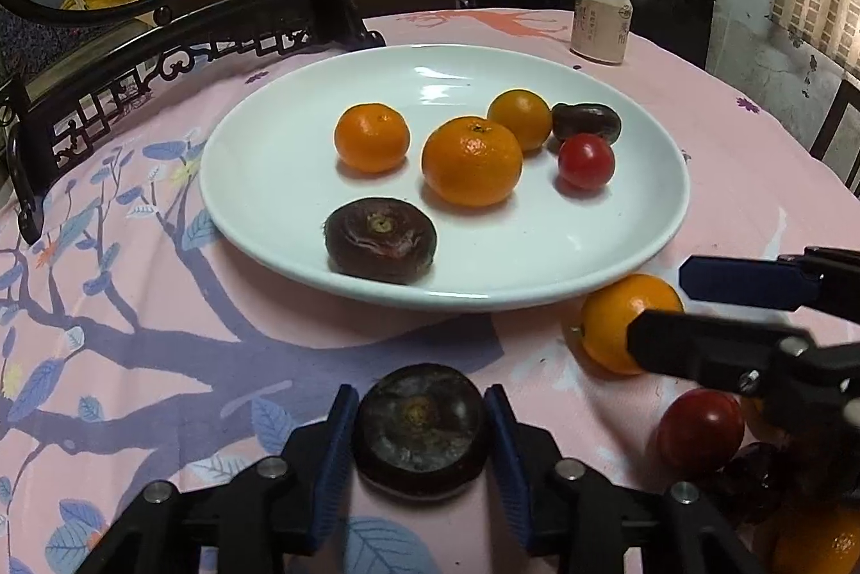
The breadth of the dark round fruit is about 4 cm.
Looking at the red tomato and the carved stand, the camera sits closer to the red tomato.
Depth comparison of the can and the dark round fruit: the farther is the can.
Of the desk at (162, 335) and the white plate, the one nearer the lens is the desk.
